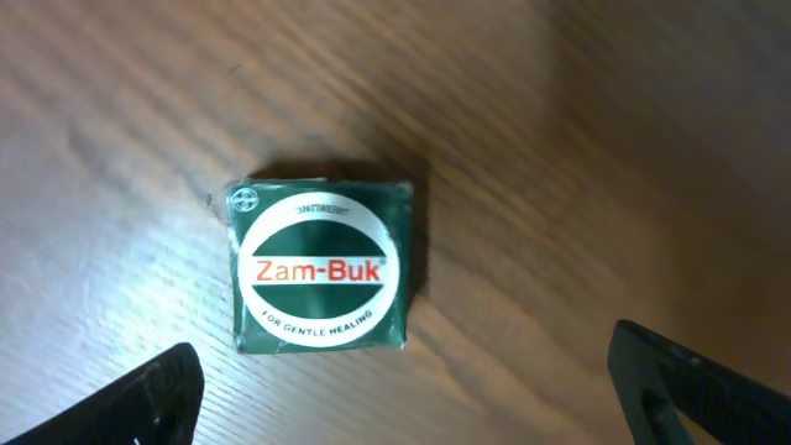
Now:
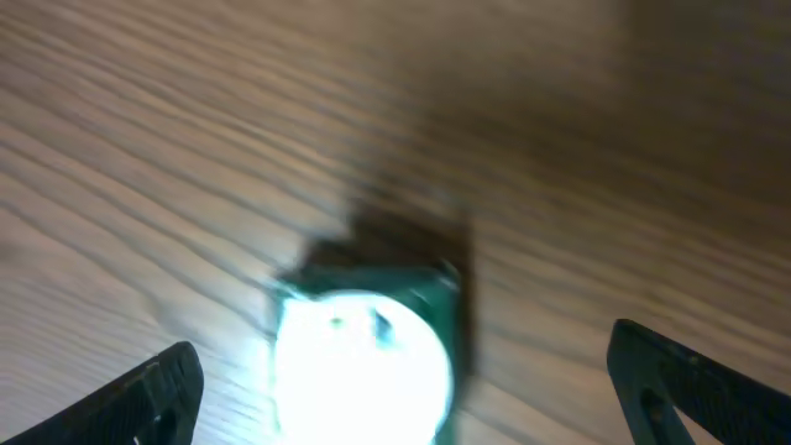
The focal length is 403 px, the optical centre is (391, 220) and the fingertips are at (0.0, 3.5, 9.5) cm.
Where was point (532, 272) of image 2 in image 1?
[470, 195]
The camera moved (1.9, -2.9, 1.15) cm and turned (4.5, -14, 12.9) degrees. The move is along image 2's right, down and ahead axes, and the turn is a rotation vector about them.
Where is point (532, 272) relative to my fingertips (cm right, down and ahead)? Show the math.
Match in image 1: (470, 195)
Lens distortion: small
Corrected for the turn = (470, 195) rotated by (-4.5, 14, -12.9) degrees = (574, 196)
Shift in y = 196 - 272 = -76 px
Pixels from centre = 196 - 220 = -24 px
Depth = (focal length * move down - pixels from centre * move ahead) / shift = (403 * (-2.9) - (-24) * 1.15) / (-76) = (-1168.7 - (-27.6)) / (-76) = -1141.1 / (-76) = 15.0 cm
Right of the camera = (x - centre x) * depth / focal length = (532 - 391) * 15.0 / 403 = 5.2 cm
Down from the camera = (y - centre y) * depth / focal length = (272 - 220) * 15.0 / 403 = 1.9 cm
Offset = (right, down, depth) - fingertips = (5.2, 1.9, 15.0) - (0.0, 3.5, 9.5) = (5.2, -1.6, 5.5) cm
Between the fingers? no
